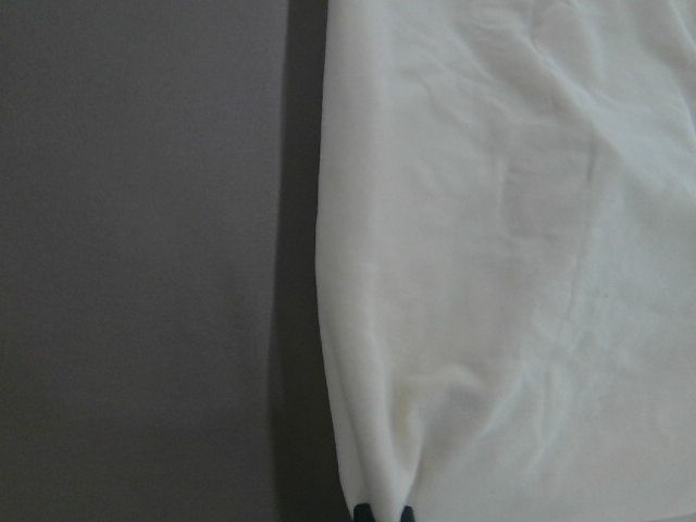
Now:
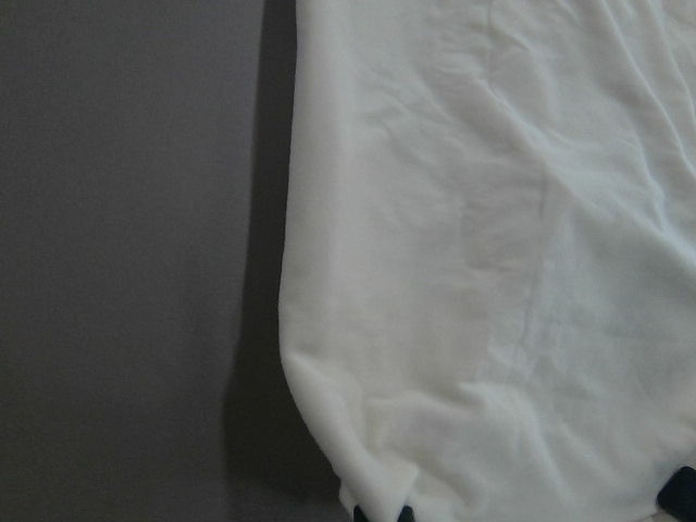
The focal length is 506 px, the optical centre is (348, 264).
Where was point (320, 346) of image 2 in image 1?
[359, 316]
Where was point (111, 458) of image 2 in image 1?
[137, 435]
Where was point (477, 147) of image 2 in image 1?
[521, 107]
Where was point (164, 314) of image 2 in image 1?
[192, 282]
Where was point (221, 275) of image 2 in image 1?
[251, 241]
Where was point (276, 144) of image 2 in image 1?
[308, 101]
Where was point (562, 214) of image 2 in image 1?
[612, 180]
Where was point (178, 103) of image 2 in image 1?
[204, 56]
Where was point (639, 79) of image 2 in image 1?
[686, 41]
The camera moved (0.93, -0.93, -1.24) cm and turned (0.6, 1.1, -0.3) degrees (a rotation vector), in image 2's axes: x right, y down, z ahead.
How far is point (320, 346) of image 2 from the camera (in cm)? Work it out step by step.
Match in image 1: (359, 316)
Lens distortion: small
Without the rotation = (359, 316) rotated by (-0.6, -1.1, 0.3) degrees = (349, 321)
Parallax in x = 349 - 320 = 29 px
Pixels from centre = 349 - 348 = 1 px
Depth = (focal length * move right - pixels from centre * move ahead) / parallax = (506 * 0.93 - 1 * (-1.24)) / 29 = (470.58 - (-1.24)) / 29 = 471.82 / 29 = 16.3 cm
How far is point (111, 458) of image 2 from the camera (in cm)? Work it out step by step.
Match in image 1: (137, 435)
Lens distortion: small
Without the rotation = (137, 435) rotated by (-0.6, -1.1, 0.3) degrees = (124, 441)
Parallax in y = 441 - 458 = -17 px
Pixels from centre = 441 - 264 = 177 px
Depth = (focal length * move down - pixels from centre * move ahead) / parallax = (506 * (-0.93) - 177 * (-1.24)) / (-17) = (-470.58 - (-219.48)) / (-17) = -251.1 / (-17) = 14.8 cm
